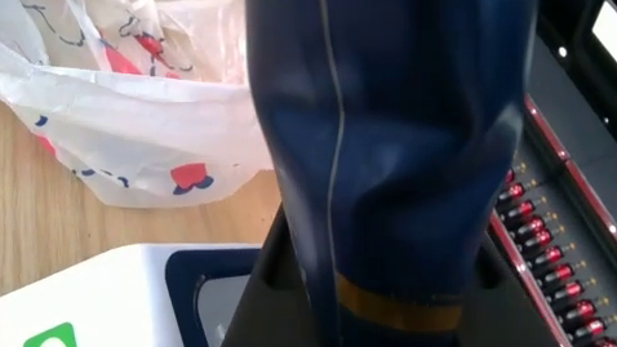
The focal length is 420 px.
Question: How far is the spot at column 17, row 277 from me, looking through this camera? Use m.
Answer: around 0.156 m

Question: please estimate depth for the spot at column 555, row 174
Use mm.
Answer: around 2198 mm

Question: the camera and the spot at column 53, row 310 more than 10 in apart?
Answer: no

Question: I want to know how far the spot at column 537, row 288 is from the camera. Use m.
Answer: around 2.046 m

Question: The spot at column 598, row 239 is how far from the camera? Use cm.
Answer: around 208.0 cm

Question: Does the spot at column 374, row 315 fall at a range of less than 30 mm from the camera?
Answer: no

